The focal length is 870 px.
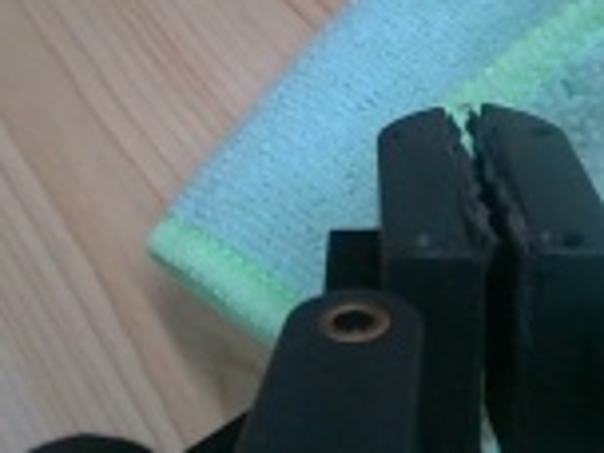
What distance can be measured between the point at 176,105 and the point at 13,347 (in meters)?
0.06

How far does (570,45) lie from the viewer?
0.16 meters

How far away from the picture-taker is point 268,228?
171 millimetres

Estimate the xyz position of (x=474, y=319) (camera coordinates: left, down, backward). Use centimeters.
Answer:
(-1.6, 0.8, -7.7)

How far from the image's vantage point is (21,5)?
0.21 m

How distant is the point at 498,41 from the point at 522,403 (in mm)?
118

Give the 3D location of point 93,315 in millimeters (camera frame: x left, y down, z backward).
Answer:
(39, 17, -173)

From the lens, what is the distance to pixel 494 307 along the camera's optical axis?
0.08m

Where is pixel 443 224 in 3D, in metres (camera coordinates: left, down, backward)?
(-0.013, 0.000, -0.081)

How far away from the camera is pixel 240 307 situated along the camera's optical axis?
0.536ft

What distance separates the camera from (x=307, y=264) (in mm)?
166

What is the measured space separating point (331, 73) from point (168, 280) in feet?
0.18

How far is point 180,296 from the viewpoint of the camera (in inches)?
6.80

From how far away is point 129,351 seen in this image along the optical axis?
0.17 metres

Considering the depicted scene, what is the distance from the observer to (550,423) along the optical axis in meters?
0.08

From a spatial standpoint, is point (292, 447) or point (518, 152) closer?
point (292, 447)

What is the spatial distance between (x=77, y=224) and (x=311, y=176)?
0.160 feet

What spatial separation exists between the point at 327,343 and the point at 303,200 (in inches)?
4.05

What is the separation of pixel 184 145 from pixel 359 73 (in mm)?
40
